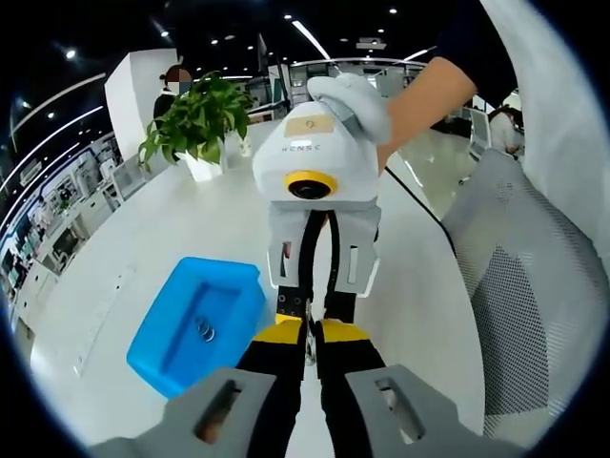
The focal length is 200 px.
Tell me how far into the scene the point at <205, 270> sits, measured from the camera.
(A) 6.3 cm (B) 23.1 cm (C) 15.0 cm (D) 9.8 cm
B
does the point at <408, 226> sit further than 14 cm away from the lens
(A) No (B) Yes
B
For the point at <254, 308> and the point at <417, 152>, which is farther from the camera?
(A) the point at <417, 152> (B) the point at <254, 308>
A
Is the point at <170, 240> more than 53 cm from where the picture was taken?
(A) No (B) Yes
A
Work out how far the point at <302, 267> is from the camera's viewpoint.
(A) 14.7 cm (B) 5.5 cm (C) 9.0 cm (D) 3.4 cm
A
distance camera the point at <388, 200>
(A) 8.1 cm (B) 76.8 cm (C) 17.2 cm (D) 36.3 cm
D
